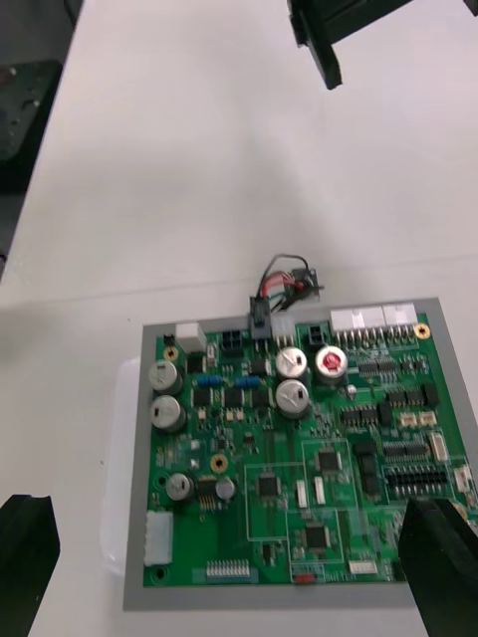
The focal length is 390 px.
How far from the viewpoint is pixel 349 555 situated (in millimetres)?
192

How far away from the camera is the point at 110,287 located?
1.562 feet

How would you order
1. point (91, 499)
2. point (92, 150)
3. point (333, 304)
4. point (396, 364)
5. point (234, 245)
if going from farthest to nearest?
point (92, 150) → point (234, 245) → point (333, 304) → point (91, 499) → point (396, 364)

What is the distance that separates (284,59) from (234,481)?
2.220ft

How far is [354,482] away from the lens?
8.11 inches

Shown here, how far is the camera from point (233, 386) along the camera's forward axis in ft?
0.770

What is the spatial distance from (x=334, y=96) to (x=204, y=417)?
55.1cm

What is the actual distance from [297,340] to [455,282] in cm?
26.3

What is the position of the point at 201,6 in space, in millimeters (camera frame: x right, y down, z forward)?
(-62, -617, 761)

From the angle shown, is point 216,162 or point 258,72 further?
point 258,72

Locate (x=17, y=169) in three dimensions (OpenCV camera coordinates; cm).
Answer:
(-87.4, -60.7, 156.8)

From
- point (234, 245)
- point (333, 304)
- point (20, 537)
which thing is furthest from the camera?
point (234, 245)

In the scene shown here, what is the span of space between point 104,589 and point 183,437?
0.202 metres

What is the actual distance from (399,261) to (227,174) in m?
0.256

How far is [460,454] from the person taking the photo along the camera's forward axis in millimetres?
200

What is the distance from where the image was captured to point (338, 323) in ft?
0.770

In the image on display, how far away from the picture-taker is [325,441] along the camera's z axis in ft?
0.712

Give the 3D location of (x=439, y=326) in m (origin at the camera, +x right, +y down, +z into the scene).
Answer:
(0.124, 0.004, 0.234)

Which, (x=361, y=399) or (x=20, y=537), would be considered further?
(x=361, y=399)

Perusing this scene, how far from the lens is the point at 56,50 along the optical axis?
2.220 metres

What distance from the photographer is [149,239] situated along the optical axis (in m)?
0.502

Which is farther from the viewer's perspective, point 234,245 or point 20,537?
point 234,245

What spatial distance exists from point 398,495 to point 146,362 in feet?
0.527
